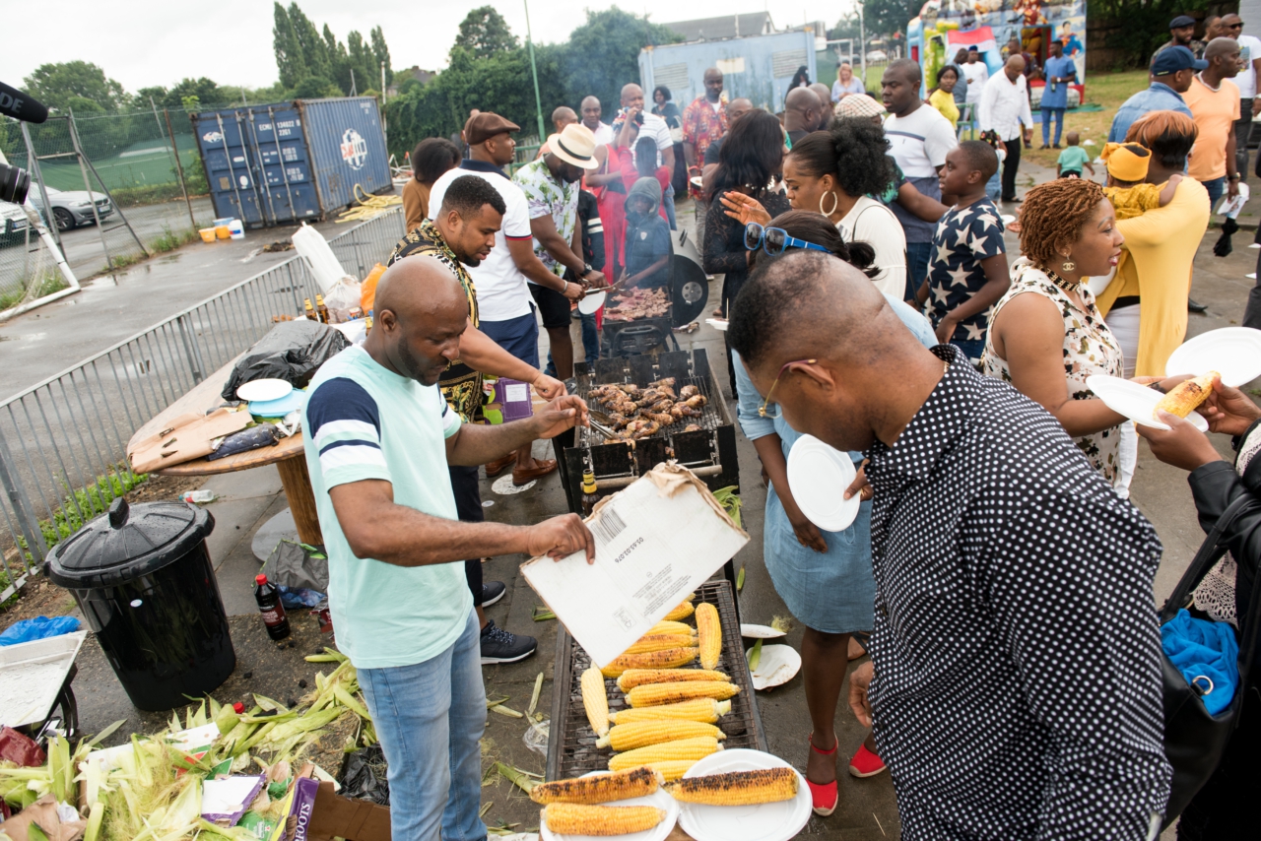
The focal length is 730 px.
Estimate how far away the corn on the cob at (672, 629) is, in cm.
340.0
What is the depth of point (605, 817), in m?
2.33
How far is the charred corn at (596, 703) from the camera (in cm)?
304.9
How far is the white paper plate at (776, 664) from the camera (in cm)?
400.0
